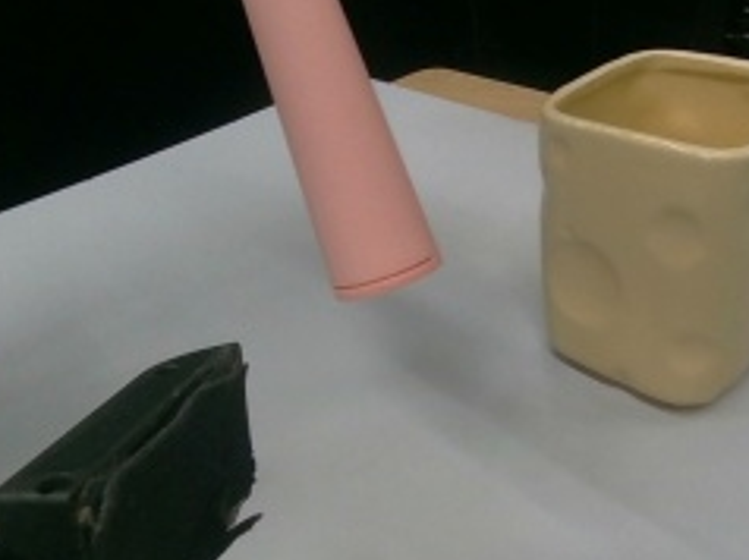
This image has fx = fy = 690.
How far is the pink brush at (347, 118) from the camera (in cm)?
16.9
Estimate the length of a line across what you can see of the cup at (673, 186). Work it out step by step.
True size ~ 13.3 cm
Edge pixels: (633, 391), (700, 55)
Size in the image = sqrt((700 - 633)**2 + (391 - 55)**2) = 343 px
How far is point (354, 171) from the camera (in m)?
0.167
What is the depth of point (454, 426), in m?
0.277
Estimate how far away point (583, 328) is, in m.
0.272
